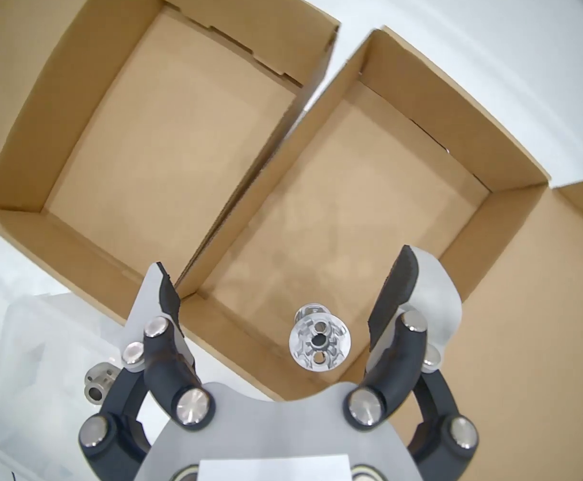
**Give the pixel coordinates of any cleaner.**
I can't spot any cleaner.

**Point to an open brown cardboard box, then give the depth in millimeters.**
(354, 201), 263 mm

